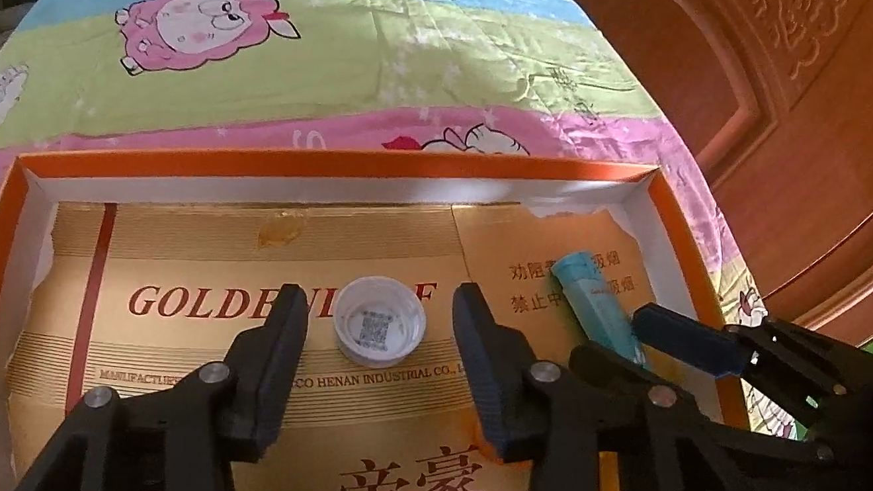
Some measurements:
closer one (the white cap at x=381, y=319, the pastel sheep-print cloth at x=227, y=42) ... the white cap
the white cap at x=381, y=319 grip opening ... 3.0cm
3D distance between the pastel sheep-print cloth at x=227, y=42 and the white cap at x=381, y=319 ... 18.5cm
